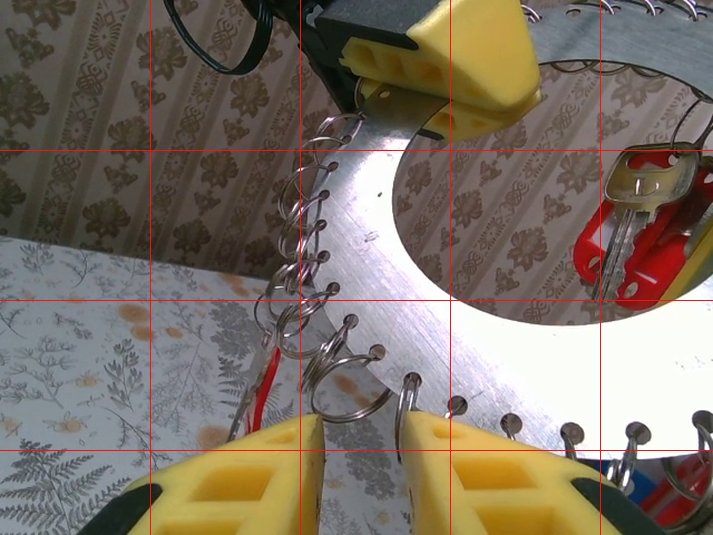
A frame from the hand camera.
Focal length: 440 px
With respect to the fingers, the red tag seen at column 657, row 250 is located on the right.
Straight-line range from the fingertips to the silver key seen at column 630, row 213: 4 in.
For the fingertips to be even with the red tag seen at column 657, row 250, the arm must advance 2 in.
